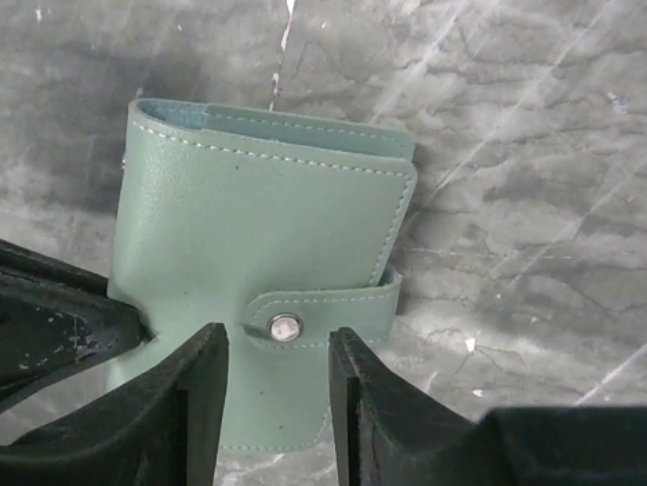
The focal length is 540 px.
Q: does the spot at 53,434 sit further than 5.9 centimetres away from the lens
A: yes
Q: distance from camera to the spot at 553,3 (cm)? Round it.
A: It's 14 centimetres away.
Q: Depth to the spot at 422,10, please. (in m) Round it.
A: Close to 0.15 metres.
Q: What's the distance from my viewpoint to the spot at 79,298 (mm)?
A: The depth is 135 millimetres.
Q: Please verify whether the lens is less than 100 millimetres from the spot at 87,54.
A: no
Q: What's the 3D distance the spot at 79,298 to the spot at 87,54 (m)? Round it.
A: Estimated: 0.10 metres.
